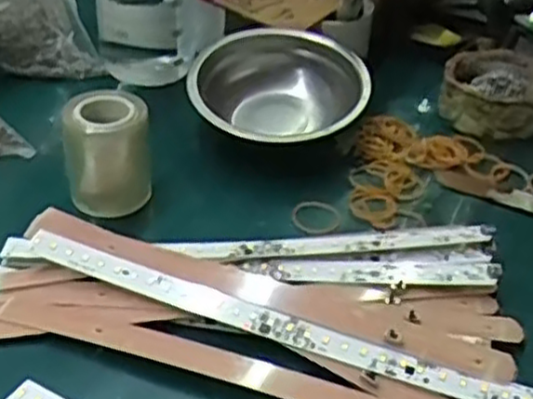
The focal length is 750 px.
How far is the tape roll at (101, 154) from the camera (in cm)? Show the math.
Opposite edges: (106, 89), (106, 218)
Real span ≈ 8.0 cm
Span in pixels = 218 − 89 = 129 px
Depth = focal length × real span / span in pixels = 750 × 8.0 / 129 = 46.5 cm
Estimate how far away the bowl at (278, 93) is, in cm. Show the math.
Opposite edges: (185, 83), (371, 83)
Real span ≈ 13.6 cm
Span in pixels = 371 − 185 = 186 px
Depth = focal length × real span / span in pixels = 750 × 13.6 / 186 = 54.8 cm
